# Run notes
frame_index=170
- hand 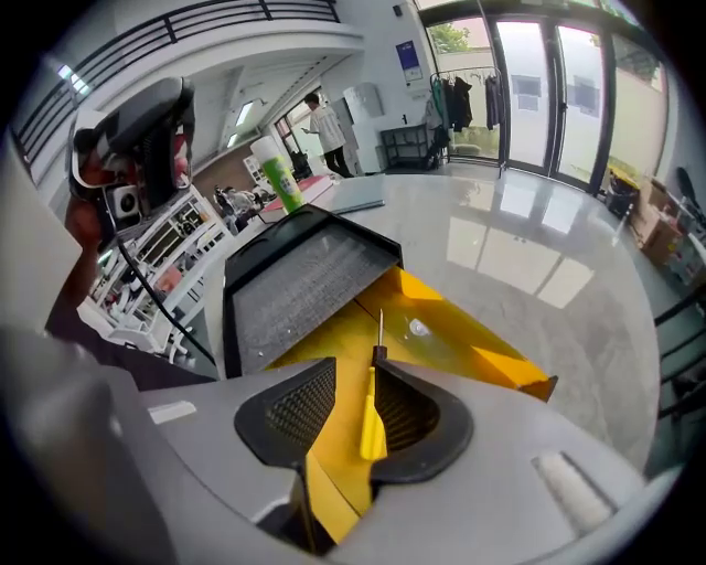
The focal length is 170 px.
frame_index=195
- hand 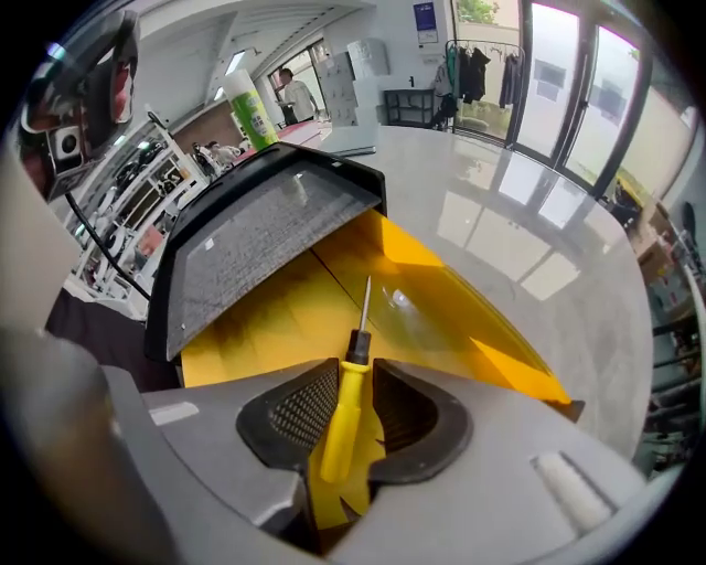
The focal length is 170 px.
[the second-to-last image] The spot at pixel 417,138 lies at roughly 7.2 ft from the camera.
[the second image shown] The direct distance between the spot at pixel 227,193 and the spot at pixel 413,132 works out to 1.4 ft.
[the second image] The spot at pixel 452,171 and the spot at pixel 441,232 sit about 0.5 ft from each other.
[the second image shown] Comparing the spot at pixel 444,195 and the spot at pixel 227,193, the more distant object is the spot at pixel 444,195.
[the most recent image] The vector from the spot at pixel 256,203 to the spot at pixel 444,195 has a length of 0.7 ft.
